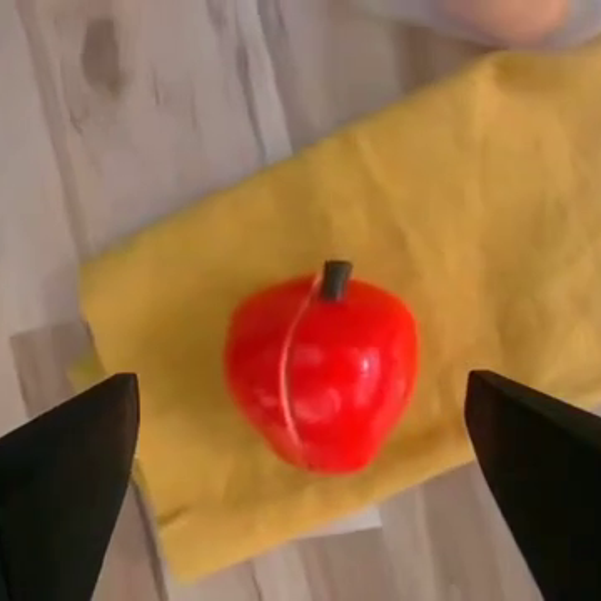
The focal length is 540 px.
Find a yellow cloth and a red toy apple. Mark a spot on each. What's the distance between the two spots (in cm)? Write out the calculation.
Yellow cloth: pixel (550, 199), depth ≈ 17.7 cm
Red toy apple: pixel (323, 333), depth ≈ 15.2 cm
Gap across the image ≈ 8.9 cm
Depth gap = 17.7 − 15.2 = 2.5 cm
Distance = √(gap across the image² + depth gap²) = √(8.9² + 2.5²) = 9.2 cm
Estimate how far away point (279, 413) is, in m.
0.153
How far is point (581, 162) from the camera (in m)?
0.175
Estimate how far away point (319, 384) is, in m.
0.150
